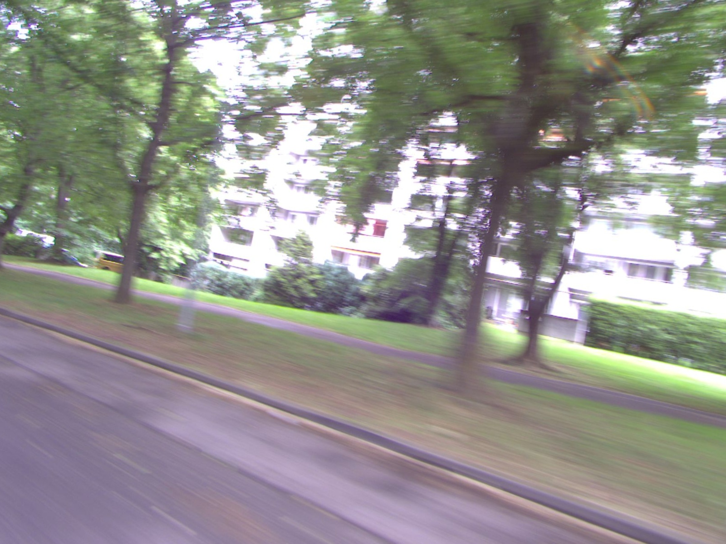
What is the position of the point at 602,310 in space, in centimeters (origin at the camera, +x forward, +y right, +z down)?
(2172, 1202, 185)

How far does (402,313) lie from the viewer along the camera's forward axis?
22159mm

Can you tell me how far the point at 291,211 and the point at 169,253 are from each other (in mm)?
11658

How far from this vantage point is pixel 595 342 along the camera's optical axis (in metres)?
22.0

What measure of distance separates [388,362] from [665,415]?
17.4ft

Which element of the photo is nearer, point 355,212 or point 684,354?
point 355,212

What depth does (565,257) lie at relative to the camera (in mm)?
13896

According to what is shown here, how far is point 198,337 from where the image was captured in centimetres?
847

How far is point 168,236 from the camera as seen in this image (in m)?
36.0

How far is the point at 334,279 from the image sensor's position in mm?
27759

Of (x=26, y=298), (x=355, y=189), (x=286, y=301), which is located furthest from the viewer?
(x=286, y=301)

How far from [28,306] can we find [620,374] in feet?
49.1

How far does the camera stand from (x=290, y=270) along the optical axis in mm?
27803

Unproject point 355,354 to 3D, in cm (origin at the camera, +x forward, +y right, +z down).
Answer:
(986, -15, 174)

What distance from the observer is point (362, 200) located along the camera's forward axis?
18319 mm

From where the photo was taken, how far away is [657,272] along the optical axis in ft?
93.8

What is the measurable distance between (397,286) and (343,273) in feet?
19.9

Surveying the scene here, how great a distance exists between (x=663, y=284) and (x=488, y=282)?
26.6 m

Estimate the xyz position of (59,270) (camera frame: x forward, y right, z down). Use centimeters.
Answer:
(2427, -1565, -4)

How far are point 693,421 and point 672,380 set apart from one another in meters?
6.55

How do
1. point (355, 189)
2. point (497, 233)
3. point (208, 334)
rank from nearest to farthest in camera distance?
point (497, 233) < point (208, 334) < point (355, 189)

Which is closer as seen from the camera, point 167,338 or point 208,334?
point 167,338

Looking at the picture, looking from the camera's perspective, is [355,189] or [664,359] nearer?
[355,189]
